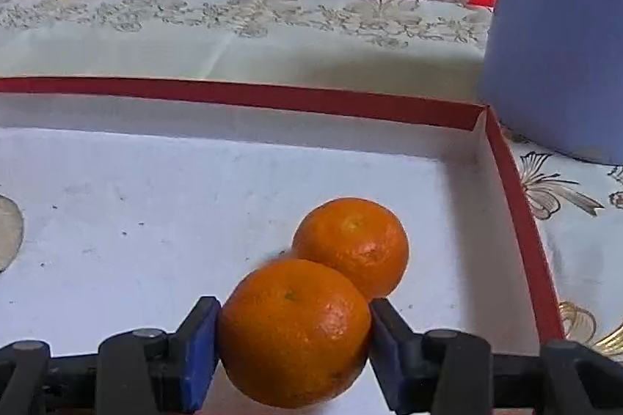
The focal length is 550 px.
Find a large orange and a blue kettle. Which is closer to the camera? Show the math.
Large orange: pixel (293, 325), depth ≈ 12.0 cm
Blue kettle: pixel (595, 40), depth ≈ 28.1 cm
Compare the depths: 12.0 < 28.1
Closer: large orange
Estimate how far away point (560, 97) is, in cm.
30.5
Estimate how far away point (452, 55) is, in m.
0.441
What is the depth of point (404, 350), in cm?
10.0
